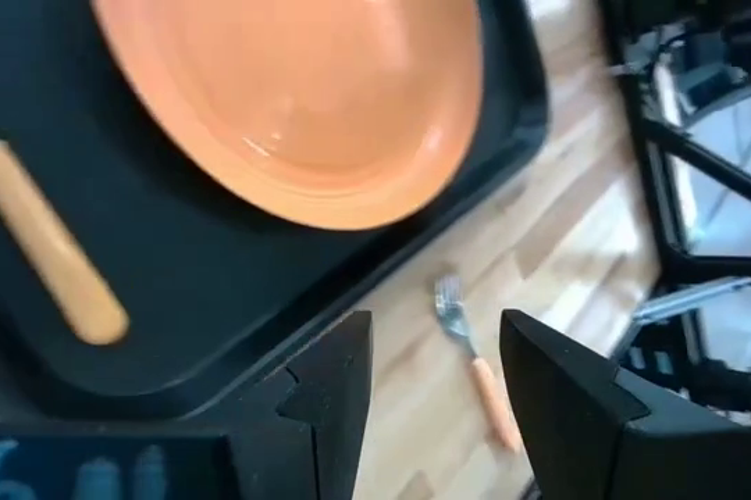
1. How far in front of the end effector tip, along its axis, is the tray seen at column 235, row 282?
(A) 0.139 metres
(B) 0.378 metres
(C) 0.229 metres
(A)
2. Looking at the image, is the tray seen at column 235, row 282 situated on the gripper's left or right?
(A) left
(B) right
(A)
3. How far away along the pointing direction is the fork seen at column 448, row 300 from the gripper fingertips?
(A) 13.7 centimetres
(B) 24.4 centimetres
(B)
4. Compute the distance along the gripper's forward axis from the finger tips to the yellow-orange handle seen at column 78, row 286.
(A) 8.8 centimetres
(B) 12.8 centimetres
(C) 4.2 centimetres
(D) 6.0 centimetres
(A)
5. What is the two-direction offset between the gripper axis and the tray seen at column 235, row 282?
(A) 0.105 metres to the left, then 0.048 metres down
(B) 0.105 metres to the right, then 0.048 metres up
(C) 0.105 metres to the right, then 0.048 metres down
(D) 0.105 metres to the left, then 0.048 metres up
(A)
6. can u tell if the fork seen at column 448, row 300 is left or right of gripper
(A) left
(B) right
(B)
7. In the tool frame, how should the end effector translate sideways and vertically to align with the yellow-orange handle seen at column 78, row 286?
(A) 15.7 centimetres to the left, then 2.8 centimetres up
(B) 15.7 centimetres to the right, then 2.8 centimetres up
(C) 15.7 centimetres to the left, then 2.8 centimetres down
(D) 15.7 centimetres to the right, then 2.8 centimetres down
(C)
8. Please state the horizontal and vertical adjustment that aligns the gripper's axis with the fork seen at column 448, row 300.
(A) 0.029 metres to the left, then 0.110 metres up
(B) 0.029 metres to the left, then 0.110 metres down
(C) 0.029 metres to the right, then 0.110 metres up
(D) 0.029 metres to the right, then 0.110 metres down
(D)
